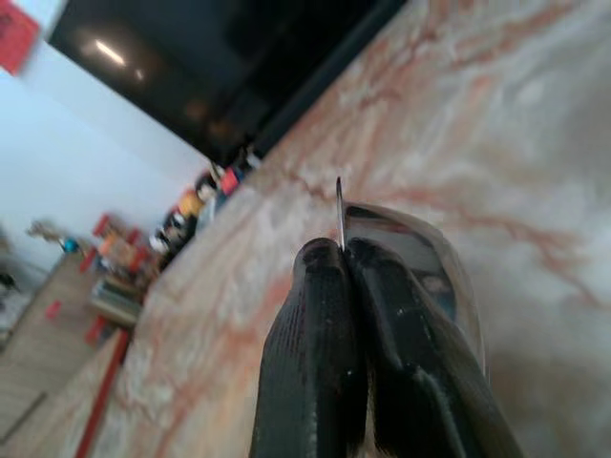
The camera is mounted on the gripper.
Say how much deeper the surface at [238, 200] sits than the surface at [573, 188]. Use cm. Use a full sentence.

Compared with the surface at [573, 188], the surface at [238, 200] is farther from the lens by 50.8 centimetres.

